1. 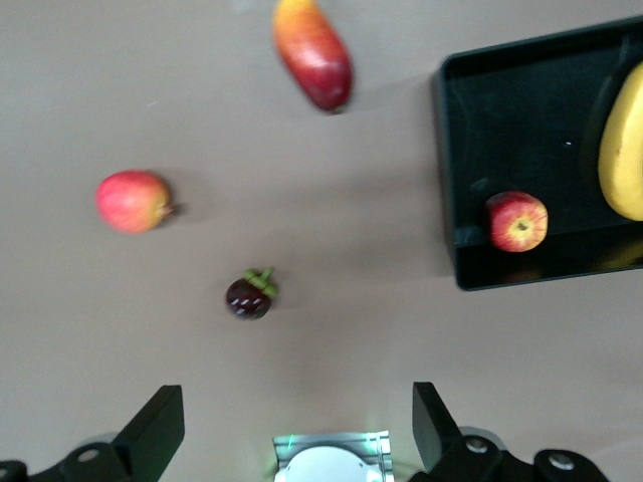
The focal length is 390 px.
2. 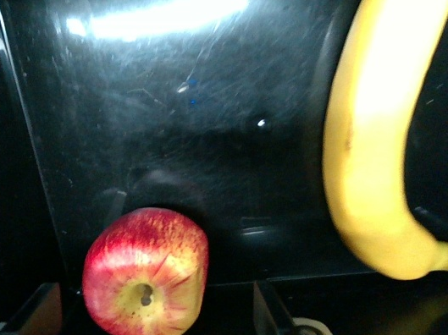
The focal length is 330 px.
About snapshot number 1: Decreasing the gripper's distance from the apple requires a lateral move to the right.
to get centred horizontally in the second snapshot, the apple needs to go right.
